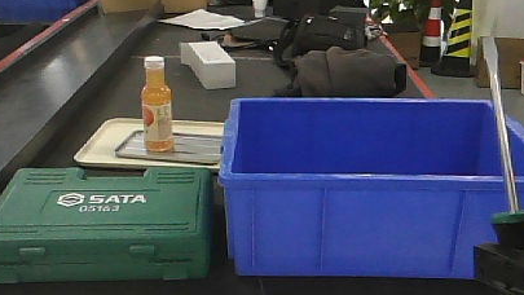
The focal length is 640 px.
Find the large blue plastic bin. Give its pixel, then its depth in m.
(324, 188), 0.869 m
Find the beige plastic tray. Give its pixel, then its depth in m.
(98, 142), 1.412 m
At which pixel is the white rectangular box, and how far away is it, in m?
(215, 69), 1.789 m
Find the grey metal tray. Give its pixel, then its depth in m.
(196, 148), 1.394 m
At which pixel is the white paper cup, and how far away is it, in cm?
(259, 1), 276.8 cm
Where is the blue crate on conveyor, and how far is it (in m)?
(49, 3), 2.994 m
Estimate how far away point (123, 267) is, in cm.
92.7
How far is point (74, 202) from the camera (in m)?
1.018
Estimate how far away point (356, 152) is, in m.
1.202
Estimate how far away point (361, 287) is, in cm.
93.9
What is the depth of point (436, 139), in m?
1.174
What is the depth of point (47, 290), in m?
0.944
